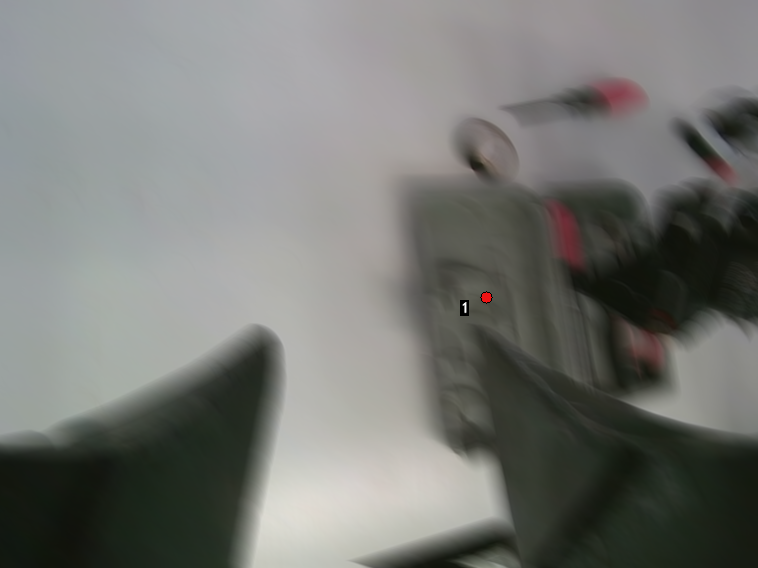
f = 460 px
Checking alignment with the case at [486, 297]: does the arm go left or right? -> Right.
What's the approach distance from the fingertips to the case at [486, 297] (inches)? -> 5.9 inches.
